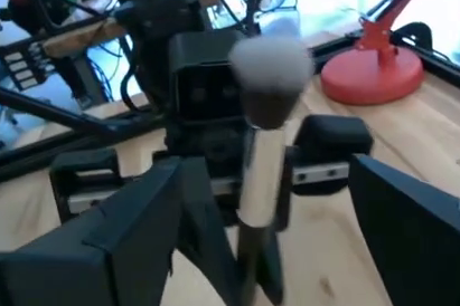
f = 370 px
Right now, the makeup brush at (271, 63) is 3.3 cm from the gripper tips.
